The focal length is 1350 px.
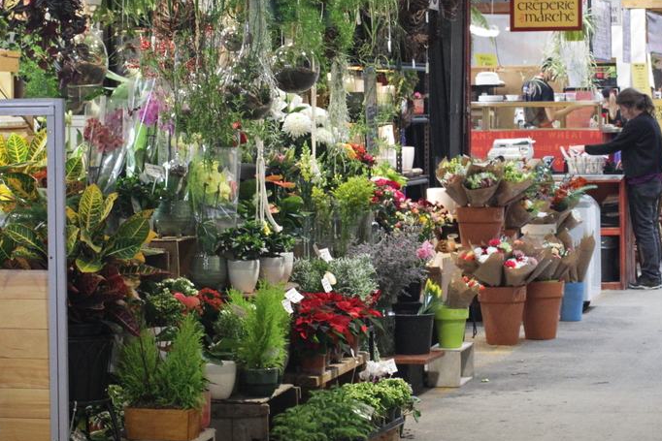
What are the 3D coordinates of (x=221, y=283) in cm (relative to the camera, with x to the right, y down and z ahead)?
(-44, 25, 560)

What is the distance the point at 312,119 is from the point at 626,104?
471 cm

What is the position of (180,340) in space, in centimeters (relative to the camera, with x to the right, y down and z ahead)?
(-50, 39, 456)

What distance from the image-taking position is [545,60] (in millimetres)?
17084

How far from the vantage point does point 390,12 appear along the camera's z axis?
6387mm

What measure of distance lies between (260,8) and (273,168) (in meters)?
1.32

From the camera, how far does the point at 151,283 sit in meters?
5.11

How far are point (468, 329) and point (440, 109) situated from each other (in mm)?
1733

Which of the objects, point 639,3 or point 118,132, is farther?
point 639,3

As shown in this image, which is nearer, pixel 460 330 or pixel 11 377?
pixel 11 377

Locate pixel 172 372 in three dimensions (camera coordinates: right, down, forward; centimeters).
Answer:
(-52, 50, 454)

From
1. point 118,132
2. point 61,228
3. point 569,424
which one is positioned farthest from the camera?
point 569,424

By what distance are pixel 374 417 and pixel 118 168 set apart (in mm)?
1490

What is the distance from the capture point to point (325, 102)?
8.63 metres

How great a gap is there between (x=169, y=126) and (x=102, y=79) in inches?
24.9

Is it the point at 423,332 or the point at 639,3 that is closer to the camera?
the point at 423,332

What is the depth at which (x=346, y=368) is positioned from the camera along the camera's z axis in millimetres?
5838

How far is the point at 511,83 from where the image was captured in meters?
19.3

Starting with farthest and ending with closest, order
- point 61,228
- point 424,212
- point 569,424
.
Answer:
point 424,212 > point 569,424 > point 61,228

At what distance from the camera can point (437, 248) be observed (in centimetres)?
802

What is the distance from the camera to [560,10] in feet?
39.4

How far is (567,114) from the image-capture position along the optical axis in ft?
45.3

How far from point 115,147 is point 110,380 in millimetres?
890
